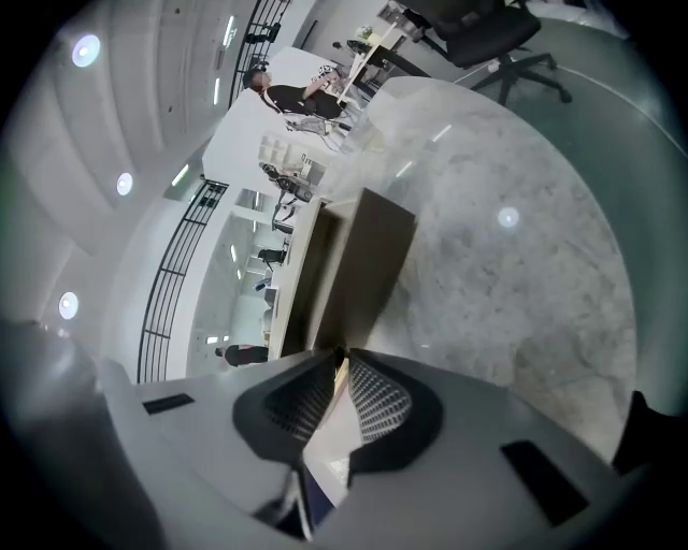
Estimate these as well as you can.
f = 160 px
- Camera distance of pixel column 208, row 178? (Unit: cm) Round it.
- It's about 360 cm away.
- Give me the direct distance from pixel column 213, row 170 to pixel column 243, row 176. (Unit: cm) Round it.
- About 97 cm apart.
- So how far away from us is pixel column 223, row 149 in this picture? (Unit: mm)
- Maybe 2890 mm.
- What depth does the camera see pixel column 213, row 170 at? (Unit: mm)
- Estimated at 3372 mm.
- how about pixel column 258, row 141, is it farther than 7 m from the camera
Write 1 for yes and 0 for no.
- 0
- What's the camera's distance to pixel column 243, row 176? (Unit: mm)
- Around 3698 mm.
